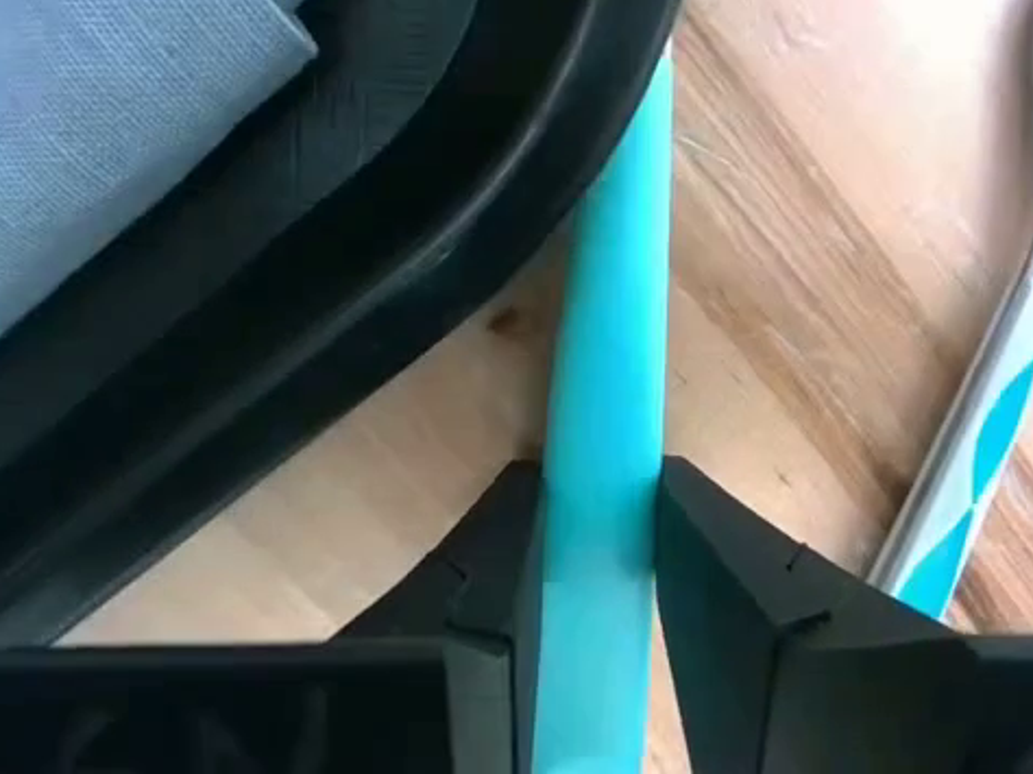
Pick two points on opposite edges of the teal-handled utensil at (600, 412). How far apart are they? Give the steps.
True span ≈ 1.5 cm
Opposite edges: (550, 410), (661, 415)
Apparent span = √((661 − 550)² + (415 − 410)²) = 111 px
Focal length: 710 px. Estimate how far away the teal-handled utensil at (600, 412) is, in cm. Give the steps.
Depth = focal length × true span / apparent span = 710 × 1.5 / 111 = 9.6 cm
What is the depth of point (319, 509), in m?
0.107
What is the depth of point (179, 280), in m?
0.091
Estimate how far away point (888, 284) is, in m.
0.105
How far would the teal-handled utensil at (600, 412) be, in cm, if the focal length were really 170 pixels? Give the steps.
Depth = focal length × true span / apparent span = 170 × 1.5 / 111 = 2.3 cm
